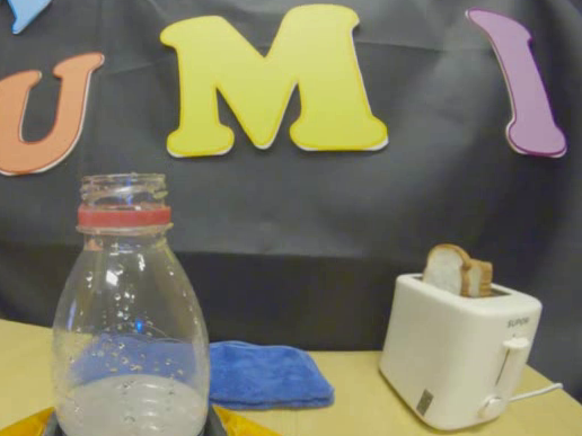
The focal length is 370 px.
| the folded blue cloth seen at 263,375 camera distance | 0.409 meters. |
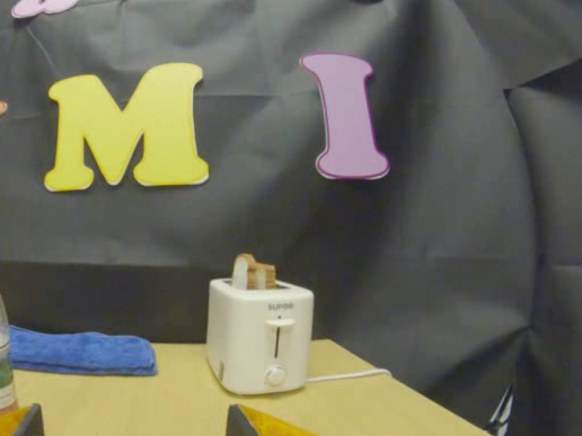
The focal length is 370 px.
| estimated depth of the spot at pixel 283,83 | 0.761 meters. |
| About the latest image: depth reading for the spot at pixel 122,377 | 0.454 meters. |
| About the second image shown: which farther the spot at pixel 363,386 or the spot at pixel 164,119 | The spot at pixel 164,119. |
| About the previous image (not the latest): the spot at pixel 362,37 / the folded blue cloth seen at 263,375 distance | 0.609 meters. |
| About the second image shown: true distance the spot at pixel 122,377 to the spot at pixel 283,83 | 0.706 meters. |
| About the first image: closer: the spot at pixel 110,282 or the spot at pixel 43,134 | The spot at pixel 110,282. |
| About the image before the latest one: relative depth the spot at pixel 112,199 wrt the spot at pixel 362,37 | -0.472 meters. |
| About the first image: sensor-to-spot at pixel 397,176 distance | 0.564 meters. |
